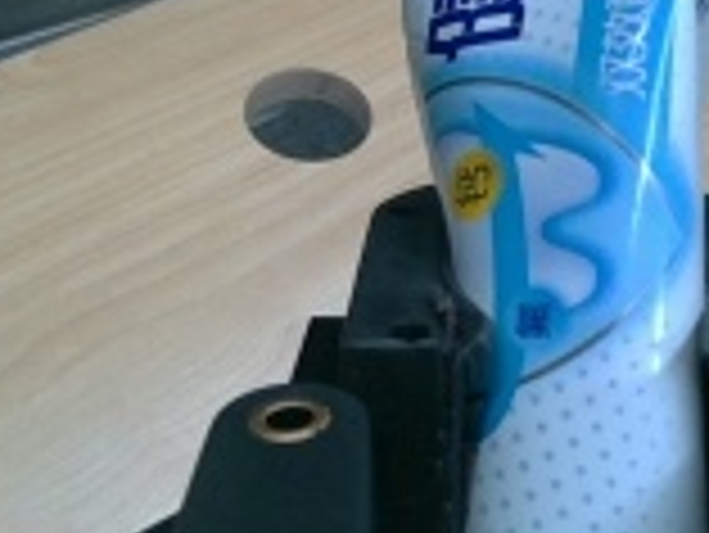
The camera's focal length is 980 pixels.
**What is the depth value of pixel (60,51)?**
Roughly 0.39 m from the viewpoint.

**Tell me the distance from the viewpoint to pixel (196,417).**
Approximately 0.31 m.

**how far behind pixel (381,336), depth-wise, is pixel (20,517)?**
By about 0.21 m.

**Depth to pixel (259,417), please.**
0.07 m from the camera.

